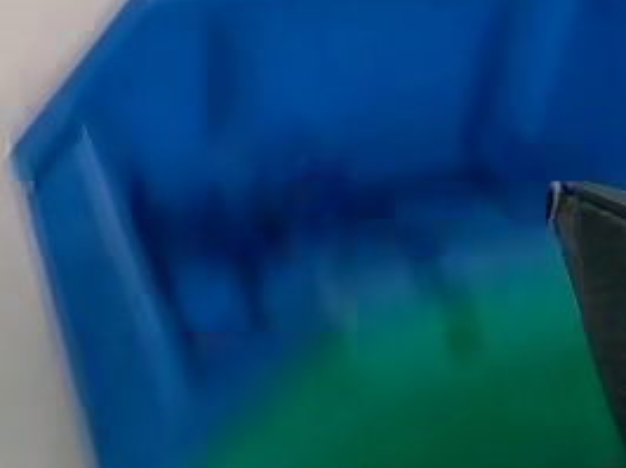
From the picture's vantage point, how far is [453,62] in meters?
0.28

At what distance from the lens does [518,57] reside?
0.29m

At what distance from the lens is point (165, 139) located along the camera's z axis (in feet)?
0.82

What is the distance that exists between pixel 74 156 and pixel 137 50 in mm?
32

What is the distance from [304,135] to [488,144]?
0.215ft

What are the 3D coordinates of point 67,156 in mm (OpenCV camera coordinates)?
(-62, -19, 227)

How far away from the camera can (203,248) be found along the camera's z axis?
26.1 cm

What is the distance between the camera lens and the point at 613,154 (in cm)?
27.5

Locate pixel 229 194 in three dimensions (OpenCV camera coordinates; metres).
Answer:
(-0.024, -0.012, 0.266)

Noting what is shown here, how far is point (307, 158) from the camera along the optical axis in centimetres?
27.4

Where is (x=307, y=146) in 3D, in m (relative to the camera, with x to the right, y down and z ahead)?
(-0.002, -0.026, 0.272)

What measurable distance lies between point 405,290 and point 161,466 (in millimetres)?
56

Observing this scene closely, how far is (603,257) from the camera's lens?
0.10m

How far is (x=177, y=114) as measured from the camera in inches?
9.75

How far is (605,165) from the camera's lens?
278 millimetres
